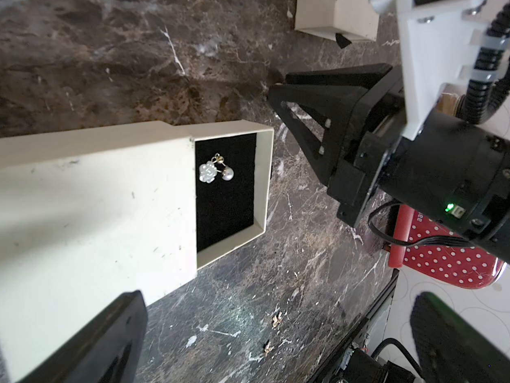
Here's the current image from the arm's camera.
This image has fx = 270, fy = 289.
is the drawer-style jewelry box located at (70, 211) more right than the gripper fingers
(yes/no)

No.

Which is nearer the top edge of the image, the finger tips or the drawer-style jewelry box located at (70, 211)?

The drawer-style jewelry box located at (70, 211).

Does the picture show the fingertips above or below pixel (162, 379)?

Above.

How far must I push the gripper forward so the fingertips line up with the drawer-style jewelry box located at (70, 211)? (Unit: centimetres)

1.8 cm.

